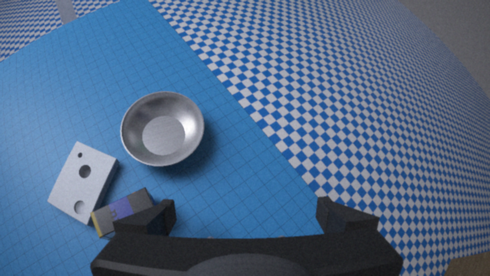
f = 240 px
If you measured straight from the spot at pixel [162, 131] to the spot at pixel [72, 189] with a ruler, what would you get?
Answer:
4.3 inches
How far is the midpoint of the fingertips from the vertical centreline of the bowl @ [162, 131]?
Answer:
4.3 inches
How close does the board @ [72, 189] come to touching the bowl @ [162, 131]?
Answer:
0.6 inches
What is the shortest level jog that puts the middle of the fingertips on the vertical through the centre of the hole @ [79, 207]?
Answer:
5.7 inches
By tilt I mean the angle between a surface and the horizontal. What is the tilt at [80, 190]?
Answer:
0°
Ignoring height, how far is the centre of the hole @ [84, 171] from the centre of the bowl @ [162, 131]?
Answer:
3.5 inches
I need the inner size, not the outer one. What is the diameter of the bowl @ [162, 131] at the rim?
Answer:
3.1 inches
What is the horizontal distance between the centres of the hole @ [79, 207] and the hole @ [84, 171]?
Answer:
1.4 inches
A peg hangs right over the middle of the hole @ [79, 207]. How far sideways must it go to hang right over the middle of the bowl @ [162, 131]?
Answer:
4.3 inches
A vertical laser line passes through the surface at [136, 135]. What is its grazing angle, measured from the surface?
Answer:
60°
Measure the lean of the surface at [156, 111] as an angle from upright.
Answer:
60°
